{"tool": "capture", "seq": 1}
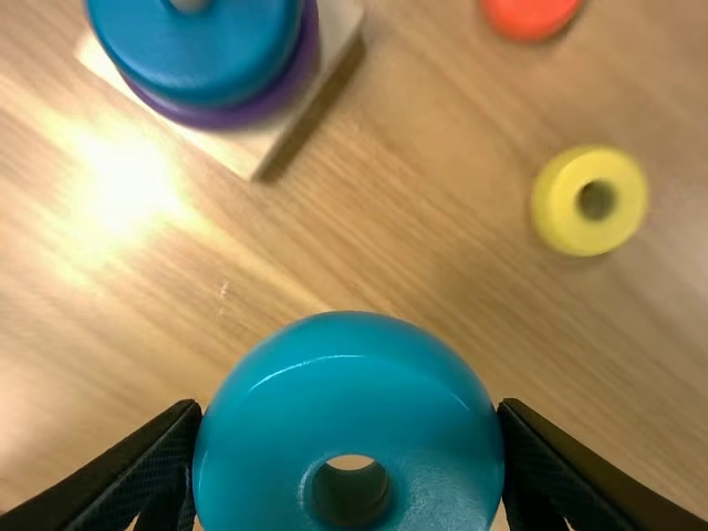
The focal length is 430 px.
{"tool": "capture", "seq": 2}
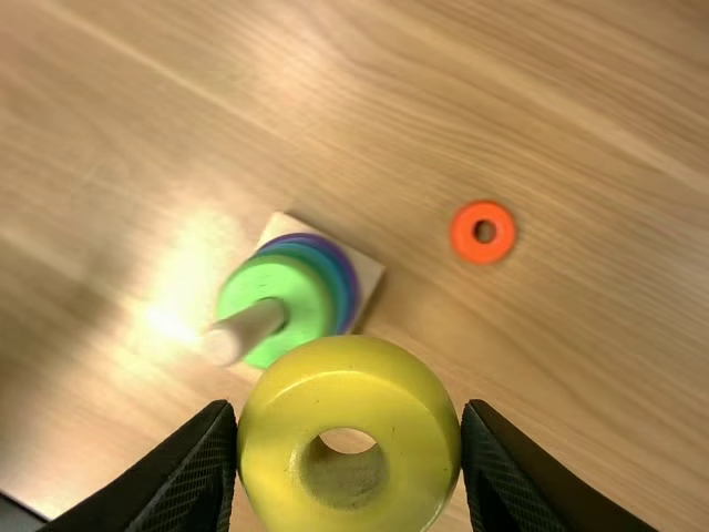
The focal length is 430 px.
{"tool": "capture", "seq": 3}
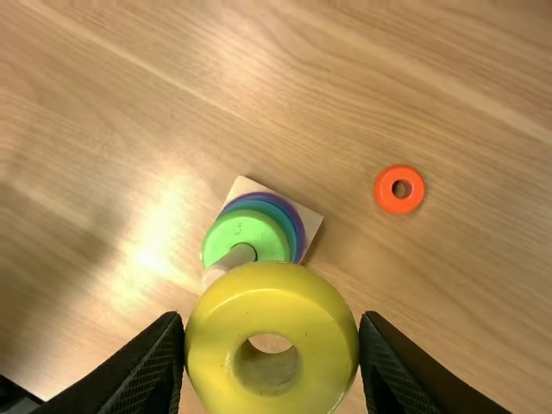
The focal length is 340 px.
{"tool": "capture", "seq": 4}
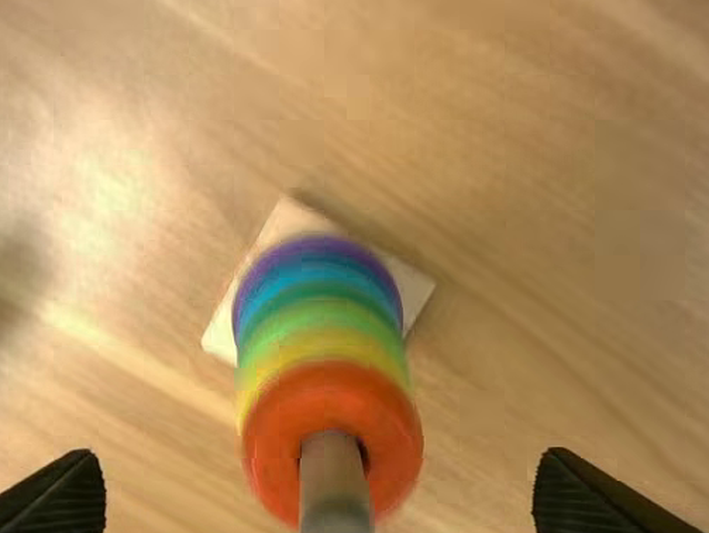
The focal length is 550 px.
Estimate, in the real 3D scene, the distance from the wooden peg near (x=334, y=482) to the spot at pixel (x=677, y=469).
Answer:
approximately 282 mm
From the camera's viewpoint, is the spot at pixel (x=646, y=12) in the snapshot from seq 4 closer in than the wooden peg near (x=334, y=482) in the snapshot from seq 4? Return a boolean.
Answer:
false
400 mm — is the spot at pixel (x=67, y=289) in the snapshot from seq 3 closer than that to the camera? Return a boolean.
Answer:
true
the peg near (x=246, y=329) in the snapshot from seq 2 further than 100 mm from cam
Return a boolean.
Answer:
true
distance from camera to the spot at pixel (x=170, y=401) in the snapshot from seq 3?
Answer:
approximately 85 mm
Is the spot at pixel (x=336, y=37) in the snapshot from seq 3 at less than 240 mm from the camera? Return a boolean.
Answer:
false
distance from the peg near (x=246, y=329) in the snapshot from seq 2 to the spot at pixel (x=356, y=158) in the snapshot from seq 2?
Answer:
approximately 197 mm
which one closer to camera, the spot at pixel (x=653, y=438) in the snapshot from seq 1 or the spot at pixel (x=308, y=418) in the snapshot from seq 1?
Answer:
the spot at pixel (x=308, y=418) in the snapshot from seq 1
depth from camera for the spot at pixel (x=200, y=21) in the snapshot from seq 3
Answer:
approximately 315 mm
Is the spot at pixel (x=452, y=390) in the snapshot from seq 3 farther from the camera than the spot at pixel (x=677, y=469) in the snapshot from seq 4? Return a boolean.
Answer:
false
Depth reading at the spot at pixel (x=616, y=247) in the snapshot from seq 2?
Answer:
approximately 300 mm
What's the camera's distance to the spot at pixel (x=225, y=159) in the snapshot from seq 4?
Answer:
approximately 265 mm
